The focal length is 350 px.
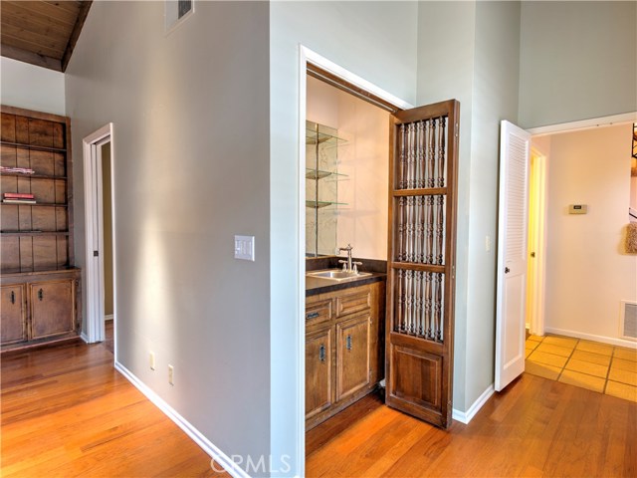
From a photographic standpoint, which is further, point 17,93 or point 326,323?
point 17,93

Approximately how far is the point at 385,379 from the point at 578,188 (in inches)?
134

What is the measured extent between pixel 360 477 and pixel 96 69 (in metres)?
3.92

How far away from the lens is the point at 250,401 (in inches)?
67.4

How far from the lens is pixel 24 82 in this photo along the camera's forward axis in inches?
149

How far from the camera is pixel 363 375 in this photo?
2584mm

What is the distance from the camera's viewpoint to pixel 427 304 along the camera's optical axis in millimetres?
2408

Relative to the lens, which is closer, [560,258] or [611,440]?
[611,440]

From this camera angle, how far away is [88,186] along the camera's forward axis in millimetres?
3695

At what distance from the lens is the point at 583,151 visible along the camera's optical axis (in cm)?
405

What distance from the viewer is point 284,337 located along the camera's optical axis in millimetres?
1654

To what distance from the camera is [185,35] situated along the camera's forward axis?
2.10 meters

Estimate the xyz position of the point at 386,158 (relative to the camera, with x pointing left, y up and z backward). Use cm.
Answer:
(-60, 71, -308)

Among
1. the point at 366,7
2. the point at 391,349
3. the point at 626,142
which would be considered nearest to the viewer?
the point at 366,7

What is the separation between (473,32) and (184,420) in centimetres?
310

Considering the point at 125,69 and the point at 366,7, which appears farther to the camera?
the point at 125,69

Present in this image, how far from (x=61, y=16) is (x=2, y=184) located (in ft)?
6.10

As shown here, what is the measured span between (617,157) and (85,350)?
609 cm

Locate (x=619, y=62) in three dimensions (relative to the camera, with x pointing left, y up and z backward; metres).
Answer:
(-2.25, 1.32, -2.60)

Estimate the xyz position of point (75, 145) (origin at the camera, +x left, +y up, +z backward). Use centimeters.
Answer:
(269, 103, -385)

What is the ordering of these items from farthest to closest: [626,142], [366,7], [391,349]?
1. [626,142]
2. [391,349]
3. [366,7]

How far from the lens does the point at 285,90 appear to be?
1594 millimetres

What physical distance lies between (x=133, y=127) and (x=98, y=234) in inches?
67.1
